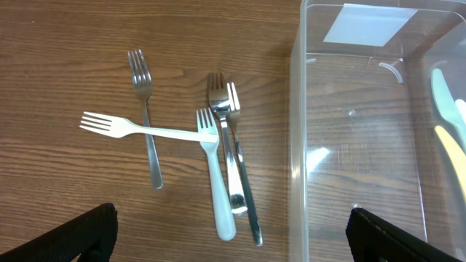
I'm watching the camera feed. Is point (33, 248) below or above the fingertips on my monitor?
Below.

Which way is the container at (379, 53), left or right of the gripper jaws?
Right.

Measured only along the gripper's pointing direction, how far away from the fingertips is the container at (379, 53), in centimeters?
27.2 cm.

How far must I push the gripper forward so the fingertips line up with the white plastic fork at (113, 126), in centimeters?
20.6 cm.

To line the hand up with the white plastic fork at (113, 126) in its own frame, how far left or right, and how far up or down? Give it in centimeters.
15.5 cm left, 5.6 cm down.

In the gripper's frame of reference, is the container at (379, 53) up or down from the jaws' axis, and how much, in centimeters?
2.7 cm up.

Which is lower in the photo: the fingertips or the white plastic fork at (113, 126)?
The fingertips.

